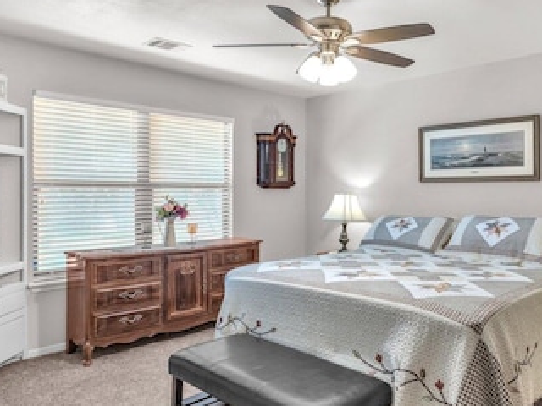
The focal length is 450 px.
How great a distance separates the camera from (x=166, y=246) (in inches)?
161

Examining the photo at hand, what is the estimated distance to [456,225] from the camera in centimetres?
379

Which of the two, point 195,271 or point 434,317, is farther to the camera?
point 195,271

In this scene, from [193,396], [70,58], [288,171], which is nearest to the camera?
[193,396]

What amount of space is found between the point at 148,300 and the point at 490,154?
3134mm

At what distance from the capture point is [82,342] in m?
3.68

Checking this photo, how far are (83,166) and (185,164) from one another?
2.95 ft

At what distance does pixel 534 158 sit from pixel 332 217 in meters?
1.99

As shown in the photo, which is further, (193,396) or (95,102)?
(95,102)

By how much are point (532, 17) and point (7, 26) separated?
3.57 metres

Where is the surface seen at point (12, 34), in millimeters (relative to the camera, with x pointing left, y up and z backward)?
(1822, 1225, -3689)

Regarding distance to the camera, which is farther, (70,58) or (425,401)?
(70,58)

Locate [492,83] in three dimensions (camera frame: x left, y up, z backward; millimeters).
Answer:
(-1977, 1065, -3775)

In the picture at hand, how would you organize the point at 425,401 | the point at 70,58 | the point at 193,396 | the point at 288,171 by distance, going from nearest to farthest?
the point at 425,401
the point at 193,396
the point at 70,58
the point at 288,171

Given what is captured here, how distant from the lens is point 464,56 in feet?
12.0

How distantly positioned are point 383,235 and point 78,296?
2511mm

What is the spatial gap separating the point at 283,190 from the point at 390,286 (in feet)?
10.1

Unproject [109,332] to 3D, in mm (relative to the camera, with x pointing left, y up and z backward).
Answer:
(1162, -970, -3650)

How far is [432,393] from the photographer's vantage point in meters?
1.90

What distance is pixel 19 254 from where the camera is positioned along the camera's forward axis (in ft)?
12.5

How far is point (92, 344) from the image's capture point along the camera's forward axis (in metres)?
3.58

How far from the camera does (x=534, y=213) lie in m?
3.52

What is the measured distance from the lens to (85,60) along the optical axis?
4075 mm
